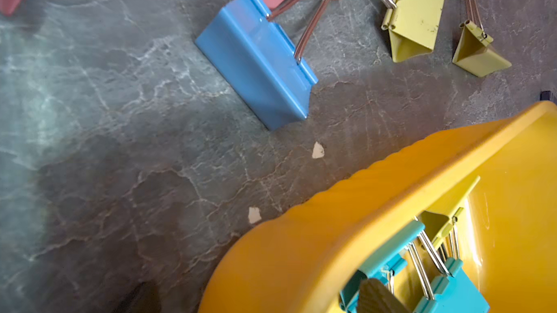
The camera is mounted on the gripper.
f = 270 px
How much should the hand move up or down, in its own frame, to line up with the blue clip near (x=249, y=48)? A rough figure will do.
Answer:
It's 7 cm up.
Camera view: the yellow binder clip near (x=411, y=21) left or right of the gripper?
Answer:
Right, I think.
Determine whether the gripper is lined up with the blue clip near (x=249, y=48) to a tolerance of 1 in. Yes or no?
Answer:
No.
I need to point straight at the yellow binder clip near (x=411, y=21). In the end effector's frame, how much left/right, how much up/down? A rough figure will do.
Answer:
Shift 10 cm right and 7 cm up.
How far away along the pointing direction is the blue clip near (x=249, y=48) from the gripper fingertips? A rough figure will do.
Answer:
Approximately 4 cm.
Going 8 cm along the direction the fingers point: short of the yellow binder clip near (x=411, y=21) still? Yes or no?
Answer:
Yes.
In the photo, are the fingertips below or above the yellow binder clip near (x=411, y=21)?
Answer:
The fingertips appear below the yellow binder clip near (x=411, y=21) in the photo.
